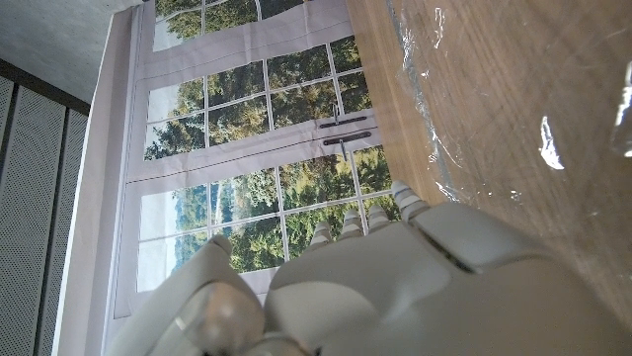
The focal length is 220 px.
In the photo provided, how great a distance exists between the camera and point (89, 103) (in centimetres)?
137.6

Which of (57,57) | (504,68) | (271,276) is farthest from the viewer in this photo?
(57,57)

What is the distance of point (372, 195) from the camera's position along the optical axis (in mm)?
537

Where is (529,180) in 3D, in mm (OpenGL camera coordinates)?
(151, 2, -152)

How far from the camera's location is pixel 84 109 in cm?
135.7

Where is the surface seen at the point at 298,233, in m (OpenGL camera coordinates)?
(-0.030, -0.113, -0.539)

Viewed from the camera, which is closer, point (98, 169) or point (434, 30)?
point (434, 30)

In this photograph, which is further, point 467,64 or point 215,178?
point 215,178

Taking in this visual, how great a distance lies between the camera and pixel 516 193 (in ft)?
0.54

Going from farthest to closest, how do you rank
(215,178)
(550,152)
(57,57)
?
(57,57)
(215,178)
(550,152)

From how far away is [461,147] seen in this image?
0.22 m

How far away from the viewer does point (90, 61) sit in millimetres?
1113

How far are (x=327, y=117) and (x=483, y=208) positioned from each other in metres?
0.45

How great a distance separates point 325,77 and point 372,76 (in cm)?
15.9

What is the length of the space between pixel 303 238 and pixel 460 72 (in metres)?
0.43

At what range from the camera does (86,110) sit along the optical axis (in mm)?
1366

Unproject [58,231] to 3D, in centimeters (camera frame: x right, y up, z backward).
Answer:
(-123.8, -21.6, -107.9)

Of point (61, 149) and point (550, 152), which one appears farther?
point (61, 149)

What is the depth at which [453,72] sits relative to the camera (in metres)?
0.21

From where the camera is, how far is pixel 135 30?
81.0cm

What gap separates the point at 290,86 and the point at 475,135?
1.760 feet

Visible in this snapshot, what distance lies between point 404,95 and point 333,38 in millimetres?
427

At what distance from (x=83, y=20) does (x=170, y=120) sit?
28.93 inches
